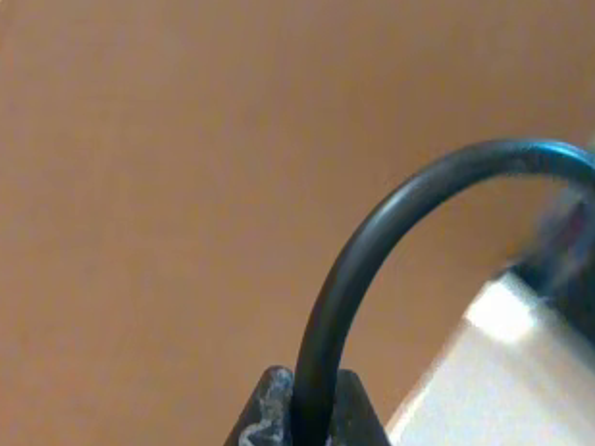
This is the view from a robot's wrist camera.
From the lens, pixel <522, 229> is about 51.0cm away.
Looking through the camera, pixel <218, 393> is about 47.1cm away.
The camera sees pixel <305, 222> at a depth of 42.7cm.
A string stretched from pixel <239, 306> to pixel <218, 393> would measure 7.6cm.
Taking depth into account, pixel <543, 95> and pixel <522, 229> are 11.7cm apart.
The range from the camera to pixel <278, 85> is 37.2cm.
